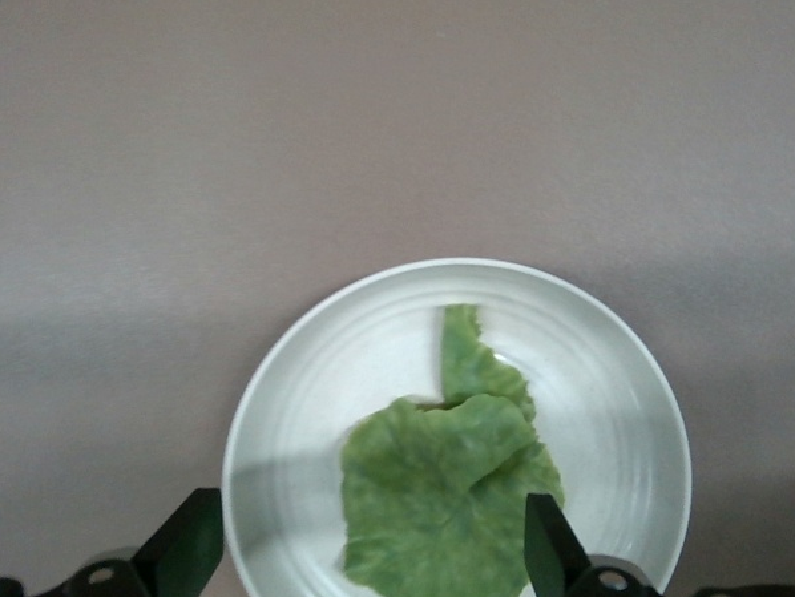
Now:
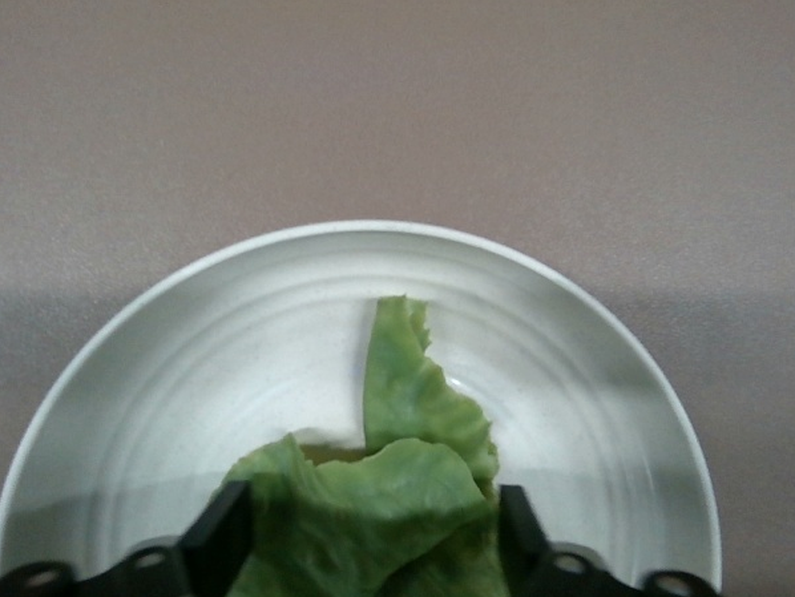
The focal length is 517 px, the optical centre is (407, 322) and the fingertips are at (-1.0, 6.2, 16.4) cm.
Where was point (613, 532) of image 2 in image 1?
[619, 452]
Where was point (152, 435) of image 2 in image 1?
[302, 411]
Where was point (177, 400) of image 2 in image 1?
[316, 387]
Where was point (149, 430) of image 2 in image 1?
[300, 407]
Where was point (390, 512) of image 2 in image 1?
[471, 443]
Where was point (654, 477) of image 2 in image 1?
[644, 412]
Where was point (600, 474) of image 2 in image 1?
[606, 413]
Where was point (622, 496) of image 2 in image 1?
[623, 427]
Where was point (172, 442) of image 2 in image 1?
[315, 414]
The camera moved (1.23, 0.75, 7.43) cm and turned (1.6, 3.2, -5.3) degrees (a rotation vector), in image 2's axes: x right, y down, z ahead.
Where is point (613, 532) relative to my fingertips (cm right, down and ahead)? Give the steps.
In image 1: (619, 452)
Lens distortion: small
Without the rotation = (619, 452) rotated by (-1.6, -3.2, 5.3) degrees = (574, 482)
Parallax in y = 482 - 532 = -50 px
Pixels from centre = 482 - 322 = 160 px
Depth = (focal length * move down - pixels from centre * move ahead) / parallax = (517 * 0.75 - 160 * 7.43) / (-50) = (387.75 - 1188.8) / (-50) = -801.05 / (-50) = 16.0 cm
Right of the camera: about 6.5 cm
Down from the camera: about 6.6 cm
From the fingertips = (right, down, depth) - fingertips = (6.5, 6.6, 16.0) - (-1.0, 6.2, 16.4) = (7.5, 0.4, -0.4) cm
Between the fingers? no
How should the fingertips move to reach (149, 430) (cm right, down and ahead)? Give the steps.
In image 1: (300, 407)
Lens distortion: small
Without the rotation = (300, 407) rotated by (-1.6, -3.2, 5.3) degrees = (261, 411)
Parallax in x = 261 - 149 = 112 px
Pixels from centre = 261 - 407 = -146 px
Depth = (focal length * move right - pixels from centre * move ahead) / parallax = (517 * 1.23 - (-146) * 7.43) / 112 = (635.91 - (-1084.78)) / 112 = 1720.69 / 112 = 15.4 cm
Right of the camera = (x - centre x) * depth / focal length = (149 - 407) * 15.4 / 517 = -7.7 cm
Down from the camera = (y - centre y) * depth / focal length = (430 - 322) * 15.4 / 517 = 3.2 cm
From the fingertips = (right, down, depth) - fingertips = (-7.7, 3.2, 15.4) - (-1.0, 6.2, 16.4) = (-6.7, -3.0, -1.0) cm
Between the fingers? no
